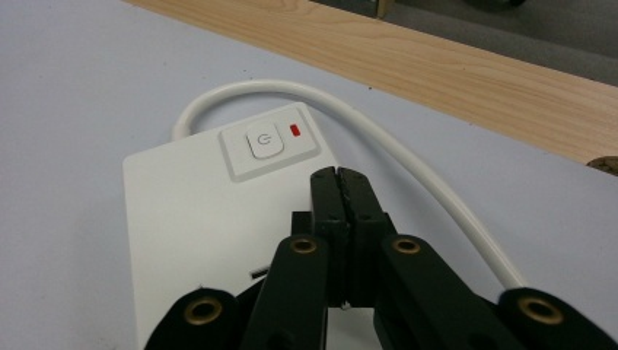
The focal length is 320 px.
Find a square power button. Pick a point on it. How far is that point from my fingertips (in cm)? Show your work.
Where the fingertips would meet: pixel (333, 193), depth ≈ 11.2 cm
Square power button: pixel (268, 142), depth ≈ 13.3 cm
Forward = object depth − fingertip depth = 13.3 − 11.2 = 2.1 cm
Right of the fingertips ≈ -2.5 cm
Down from the fingertips ≈ -2.0 cm
Straight-line distance = √(forward² + right² + down²) = √(2.1² + (-2.5)² + (-2.0)²) = 3.8 cm
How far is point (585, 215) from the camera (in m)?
0.139
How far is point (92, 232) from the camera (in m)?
0.145
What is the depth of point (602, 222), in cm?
13.7
